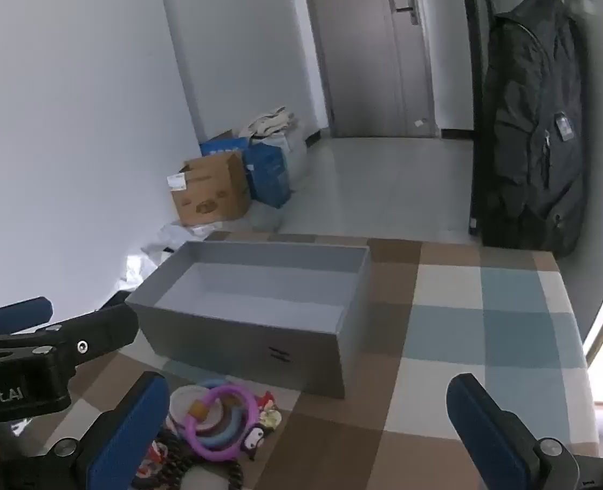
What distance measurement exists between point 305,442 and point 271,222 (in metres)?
1.173

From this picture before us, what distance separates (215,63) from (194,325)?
5.285 ft

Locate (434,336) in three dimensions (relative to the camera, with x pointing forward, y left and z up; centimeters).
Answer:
(24.0, -10.5, -7.0)

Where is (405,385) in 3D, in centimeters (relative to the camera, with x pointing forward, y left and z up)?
(20.7, -7.2, -9.6)

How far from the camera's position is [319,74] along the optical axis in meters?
2.369

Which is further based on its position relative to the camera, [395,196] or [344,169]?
[344,169]

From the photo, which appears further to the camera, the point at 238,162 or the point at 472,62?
the point at 238,162

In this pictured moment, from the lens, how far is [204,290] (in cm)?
34.2

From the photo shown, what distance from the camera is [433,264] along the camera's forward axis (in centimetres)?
32.1

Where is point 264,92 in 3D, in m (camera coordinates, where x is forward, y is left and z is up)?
(1.872, 0.226, 0.936)

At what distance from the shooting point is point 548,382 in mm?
172

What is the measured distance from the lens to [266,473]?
0.550 ft

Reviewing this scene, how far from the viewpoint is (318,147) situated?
8.015ft

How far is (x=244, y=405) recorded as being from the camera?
8.33 inches

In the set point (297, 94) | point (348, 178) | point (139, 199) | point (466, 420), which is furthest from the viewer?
point (297, 94)

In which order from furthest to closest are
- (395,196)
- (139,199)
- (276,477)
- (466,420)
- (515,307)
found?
(395,196), (139,199), (515,307), (276,477), (466,420)

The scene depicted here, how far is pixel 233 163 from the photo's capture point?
1214 mm

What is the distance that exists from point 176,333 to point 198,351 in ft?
0.073

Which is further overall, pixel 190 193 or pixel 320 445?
pixel 190 193

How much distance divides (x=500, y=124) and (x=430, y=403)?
15.75 inches

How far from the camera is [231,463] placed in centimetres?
17.2

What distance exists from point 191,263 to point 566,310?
364 mm

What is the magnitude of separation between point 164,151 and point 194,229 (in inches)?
13.79
